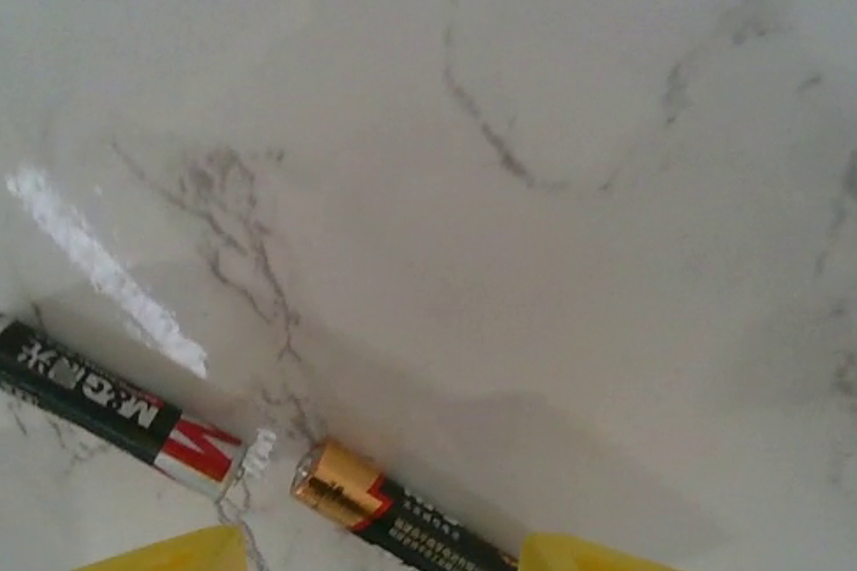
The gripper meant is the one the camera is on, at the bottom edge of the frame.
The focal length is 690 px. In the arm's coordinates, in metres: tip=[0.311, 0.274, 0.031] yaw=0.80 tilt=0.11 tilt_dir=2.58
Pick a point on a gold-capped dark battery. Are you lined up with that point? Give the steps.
Gold-capped dark battery: at (406, 522)
Spot straight below the gripper: (385, 512)
Offset right in the image ~ 0.003 m
Offset up in the image ~ -0.003 m
Image right, in the arm's axes = (cos(yaw), sin(yaw)) = (cos(0.80), sin(0.80)) = (0.697, 0.717)
Image up, in the arm's axes = (-sin(yaw), cos(yaw)) = (-0.717, 0.697)
Move = offset right * image right + offset up * image up = 0.003 * (0.697, 0.717) + (-0.003) * (-0.717, 0.697) = (0.004, 0.000) m
New position = tip + move = (0.311, 0.274) + (0.004, 0.000) = (0.315, 0.274) m
Length of the move = sqrt(0.004**2 + 0.000**2) = 0.004 m
Lined up (within 0.02 m)? 0.004 < 0.02, so yes
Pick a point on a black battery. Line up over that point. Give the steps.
Black battery: at (108, 404)
Spot straight below the gripper: (385, 512)
Offset right in the image ~ -0.040 m
Offset up in the image ~ 0.017 m
Image right, in the arm's axes = (cos(yaw), sin(yaw)) = (cos(0.80), sin(0.80)) = (0.697, 0.717)
Image up, in the arm's axes = (-sin(yaw), cos(yaw)) = (-0.717, 0.697)
Move = offset right * image right + offset up * image up = -0.040 * (0.697, 0.717) + 0.017 * (-0.717, 0.697) = (-0.040, -0.017) m
New position = tip + move = (0.311, 0.274) + (-0.040, -0.017) = (0.271, 0.257) m
Length of the move = sqrt((-0.040)**2 + (-0.017)**2) = 0.043 m
Lined up before moving (within 0.02 m)? 0.043 >= 0.02, so no
